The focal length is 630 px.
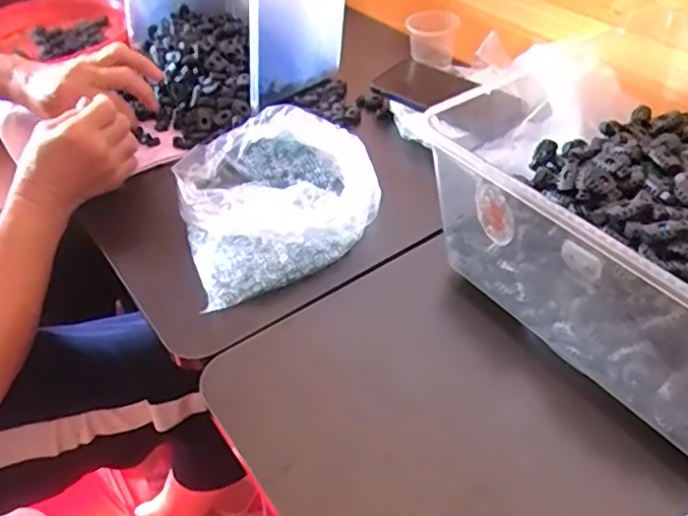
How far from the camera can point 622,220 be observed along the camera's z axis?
43.9 cm

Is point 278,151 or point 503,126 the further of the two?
point 278,151

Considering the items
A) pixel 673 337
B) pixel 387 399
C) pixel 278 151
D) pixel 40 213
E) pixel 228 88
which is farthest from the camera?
pixel 228 88

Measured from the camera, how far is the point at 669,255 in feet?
1.347

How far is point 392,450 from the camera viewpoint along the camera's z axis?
16.87 inches

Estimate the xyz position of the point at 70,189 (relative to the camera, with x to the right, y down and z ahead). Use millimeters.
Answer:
(-261, -66, 605)

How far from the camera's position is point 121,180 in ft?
2.114

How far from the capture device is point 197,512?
0.974 meters

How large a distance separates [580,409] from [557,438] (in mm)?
31

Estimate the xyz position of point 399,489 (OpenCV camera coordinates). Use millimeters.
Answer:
(36, 149, 409)

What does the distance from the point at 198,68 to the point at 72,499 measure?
625 millimetres

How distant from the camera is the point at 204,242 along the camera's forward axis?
1.818 ft

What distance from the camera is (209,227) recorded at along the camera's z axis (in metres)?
0.567

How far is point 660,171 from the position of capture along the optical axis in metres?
0.486

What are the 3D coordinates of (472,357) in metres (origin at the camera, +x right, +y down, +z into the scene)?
(0.100, 0.077, 0.493)

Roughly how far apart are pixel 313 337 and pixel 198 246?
0.465 ft

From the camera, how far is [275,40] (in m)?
0.701

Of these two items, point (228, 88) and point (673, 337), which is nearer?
point (673, 337)

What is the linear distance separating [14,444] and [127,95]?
40.0 cm

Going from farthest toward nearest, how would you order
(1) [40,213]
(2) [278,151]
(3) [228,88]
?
(3) [228,88], (2) [278,151], (1) [40,213]

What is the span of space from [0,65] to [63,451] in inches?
17.29

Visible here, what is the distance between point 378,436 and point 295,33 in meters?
0.478

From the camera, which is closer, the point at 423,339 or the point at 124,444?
the point at 423,339
